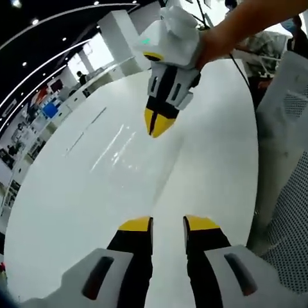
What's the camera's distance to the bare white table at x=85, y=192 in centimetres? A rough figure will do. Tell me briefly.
Somewhere near 28 cm.

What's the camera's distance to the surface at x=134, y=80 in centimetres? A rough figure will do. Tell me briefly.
Somewhere near 73 cm.

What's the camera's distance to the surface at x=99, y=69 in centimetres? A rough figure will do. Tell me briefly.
Somewhere near 360 cm.

